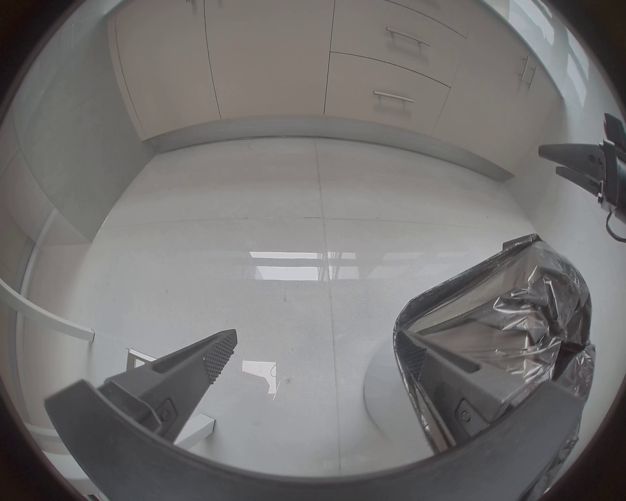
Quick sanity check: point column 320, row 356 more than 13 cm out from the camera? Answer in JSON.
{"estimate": true}

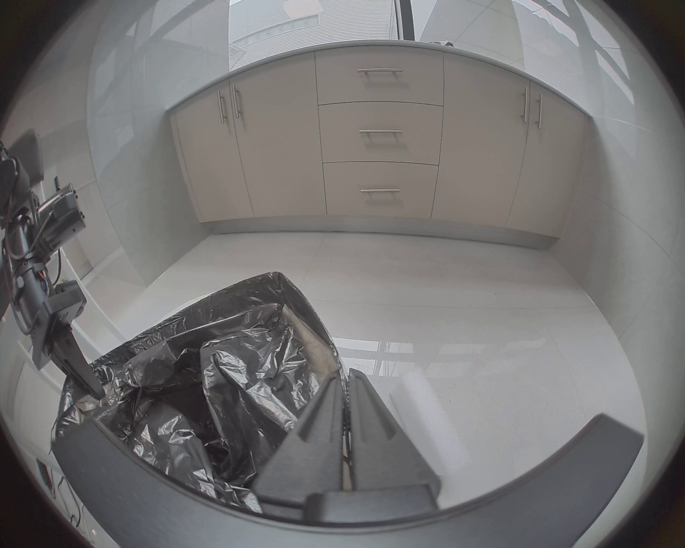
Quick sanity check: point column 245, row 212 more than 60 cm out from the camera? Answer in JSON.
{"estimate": true}

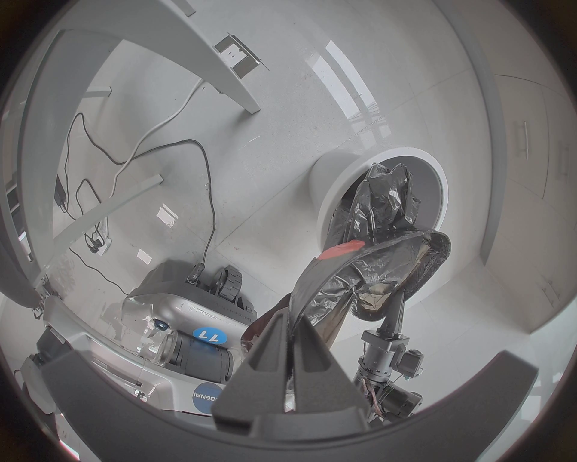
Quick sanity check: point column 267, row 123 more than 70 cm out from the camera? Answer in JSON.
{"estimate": false}

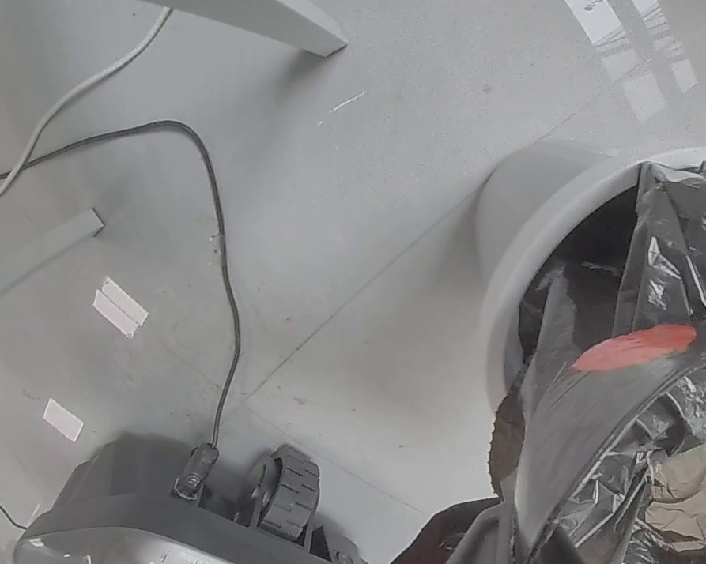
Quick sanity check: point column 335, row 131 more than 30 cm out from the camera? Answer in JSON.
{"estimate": true}

